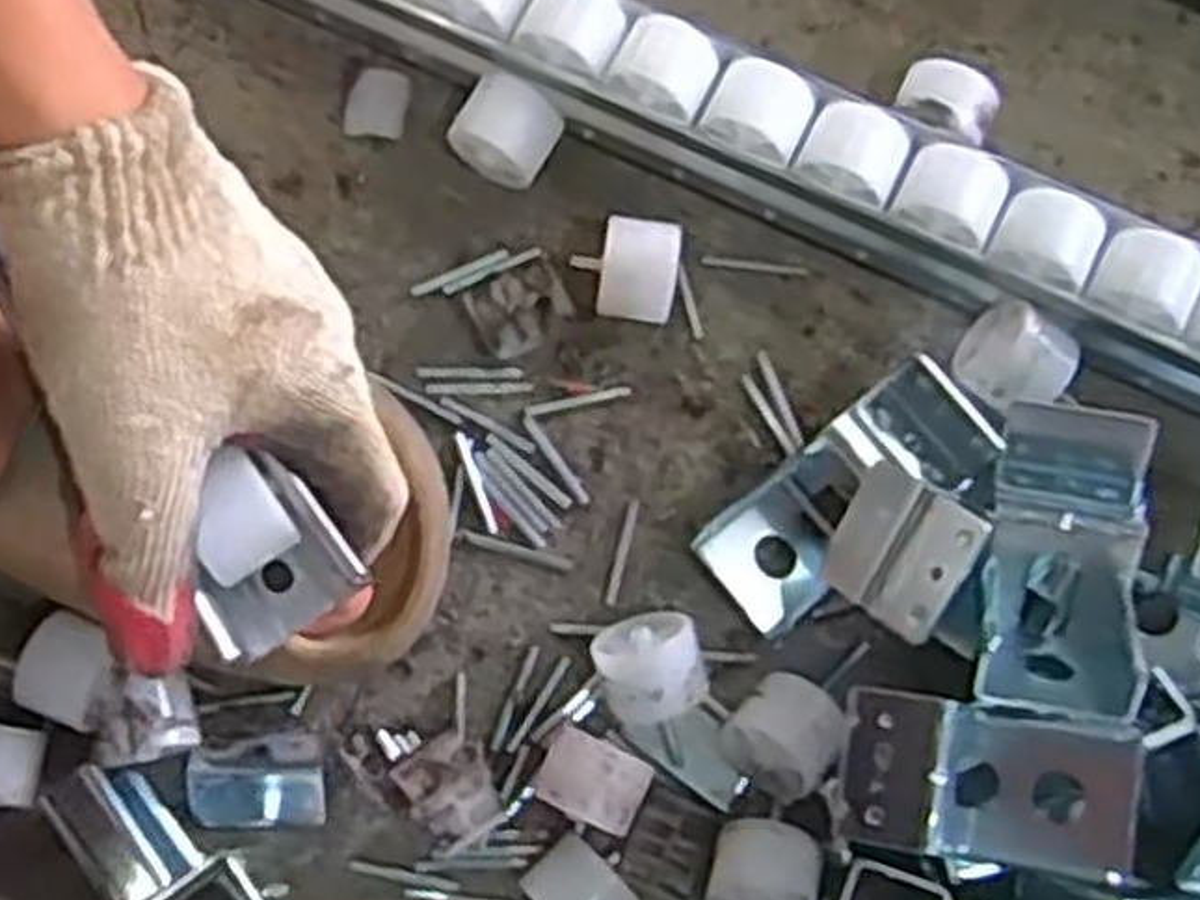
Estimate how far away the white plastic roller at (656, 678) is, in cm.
47.6
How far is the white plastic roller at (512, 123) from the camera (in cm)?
50.7
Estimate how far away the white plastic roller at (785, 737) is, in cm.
47.3
